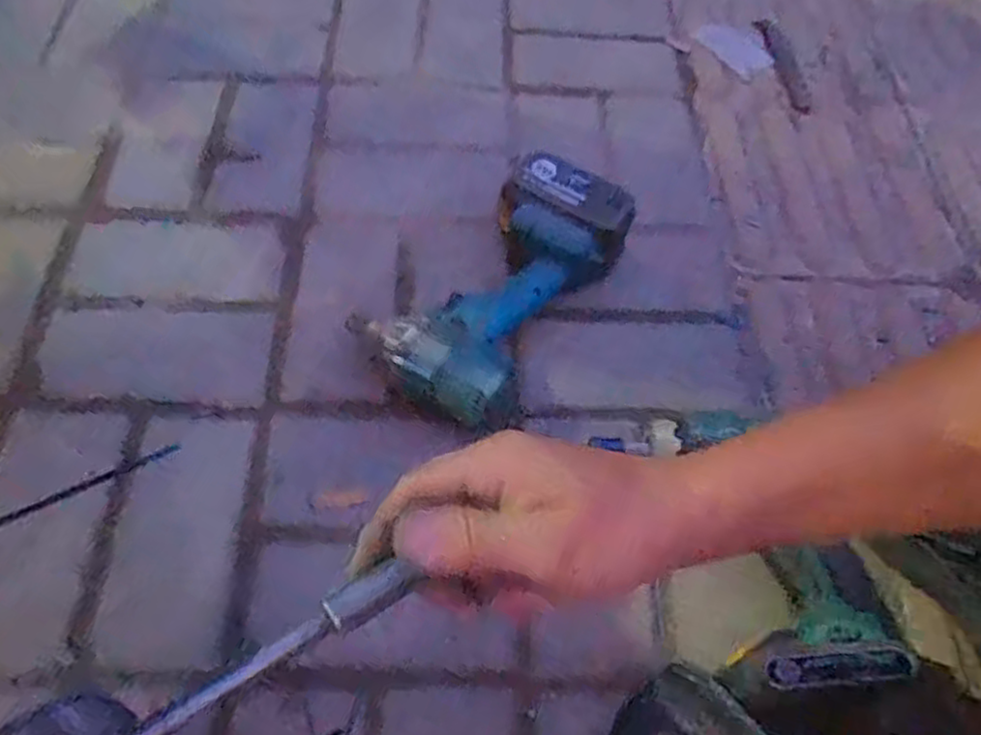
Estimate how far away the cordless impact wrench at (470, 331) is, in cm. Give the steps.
Edge pixels: (402, 394), (624, 187)
Real size across the line of sight: about 25.7 cm
Size in the image = sqrt((624 - 402)^2 + (394 - 187)^2) = 304 px
Focal length: about 720 px
Distance = focal length * real size / size in the image = 720 * 25.7 / 304 = 60.9 cm
